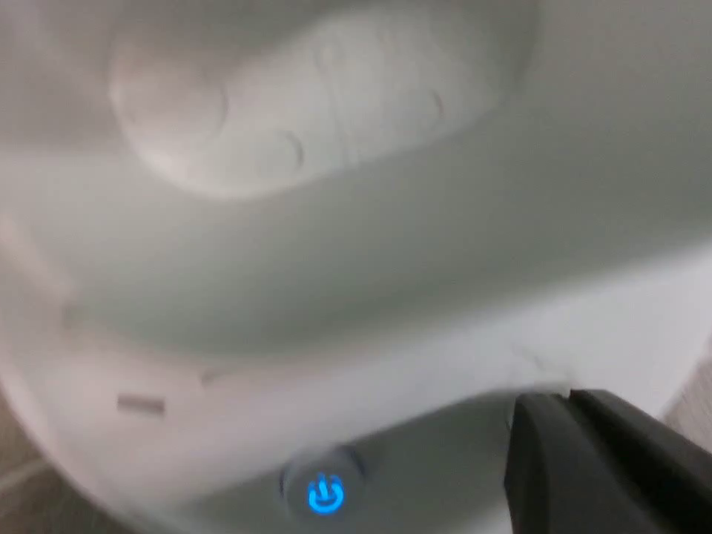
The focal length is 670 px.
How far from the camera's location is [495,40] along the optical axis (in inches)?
4.13

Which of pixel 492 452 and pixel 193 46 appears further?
pixel 492 452

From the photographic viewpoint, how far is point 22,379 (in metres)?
0.11

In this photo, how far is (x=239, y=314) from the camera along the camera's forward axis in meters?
0.11

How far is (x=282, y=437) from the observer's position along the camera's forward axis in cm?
11.8

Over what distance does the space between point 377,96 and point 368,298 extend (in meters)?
0.03

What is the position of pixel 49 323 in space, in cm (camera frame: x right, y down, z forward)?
(-4.9, 0.9, 10.3)

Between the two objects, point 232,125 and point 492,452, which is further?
point 492,452

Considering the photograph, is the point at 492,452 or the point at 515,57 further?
the point at 492,452

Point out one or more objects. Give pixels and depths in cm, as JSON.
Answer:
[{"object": "power button", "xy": [322, 493], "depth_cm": 12.4}]

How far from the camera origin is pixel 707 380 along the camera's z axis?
0.17 meters

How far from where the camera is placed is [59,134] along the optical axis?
9.6 cm

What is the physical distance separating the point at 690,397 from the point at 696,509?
3.46 inches

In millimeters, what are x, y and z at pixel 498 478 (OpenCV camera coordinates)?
(27, 41, 131)

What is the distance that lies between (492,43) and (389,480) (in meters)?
0.08

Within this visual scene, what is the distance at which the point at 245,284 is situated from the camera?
0.11 m

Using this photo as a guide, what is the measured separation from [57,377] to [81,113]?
0.140 ft

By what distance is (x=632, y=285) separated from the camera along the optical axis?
0.12 m
